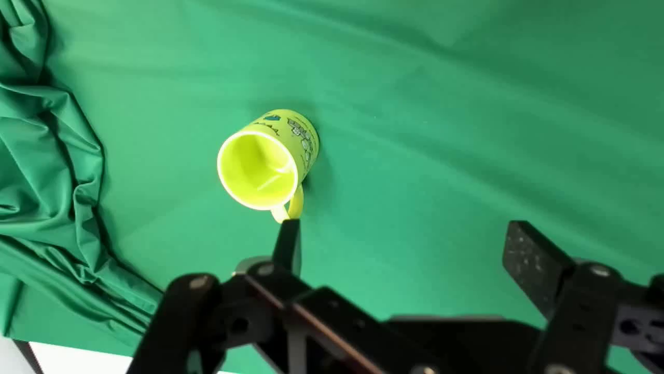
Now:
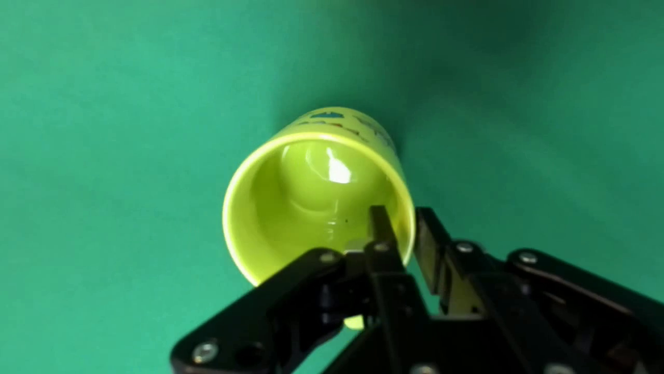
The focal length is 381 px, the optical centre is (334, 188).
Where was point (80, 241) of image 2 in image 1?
[242, 256]
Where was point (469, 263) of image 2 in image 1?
on the gripper
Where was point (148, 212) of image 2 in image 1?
[270, 238]
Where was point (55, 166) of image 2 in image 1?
[225, 223]
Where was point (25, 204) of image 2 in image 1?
[215, 242]
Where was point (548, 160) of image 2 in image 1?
[474, 183]
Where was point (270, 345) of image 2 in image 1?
on the gripper
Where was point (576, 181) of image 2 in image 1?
[495, 192]
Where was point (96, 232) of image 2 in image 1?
[248, 251]
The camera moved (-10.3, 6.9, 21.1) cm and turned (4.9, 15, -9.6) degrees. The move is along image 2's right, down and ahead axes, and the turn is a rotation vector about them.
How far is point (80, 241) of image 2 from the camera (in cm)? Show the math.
Same point in image 1: (242, 256)
Lens distortion: small
Without the rotation = (242, 256) rotated by (-4.9, -15, 9.6) degrees = (109, 272)
Shift in y = 272 - 241 = 31 px
Pixels from centre = 272 - 188 = 84 px
Depth = (focal length * move down - pixels from centre * move ahead) / shift = (381 * 6.9 - 84 * 21.1) / 31 = (2628.9 - 1772.4) / 31 = 856.5 / 31 = 27.6 cm
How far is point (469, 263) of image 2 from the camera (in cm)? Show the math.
Same point in image 1: it moves with the camera, so can't triangulate
Depth by eye: about 11.9 cm
